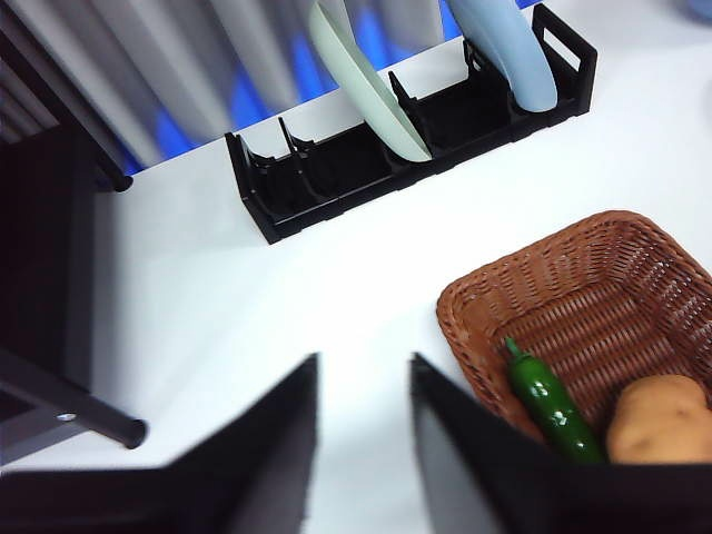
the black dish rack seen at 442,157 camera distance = 58.2 cm
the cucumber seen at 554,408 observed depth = 37.1 cm
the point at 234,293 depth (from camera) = 56.6 cm
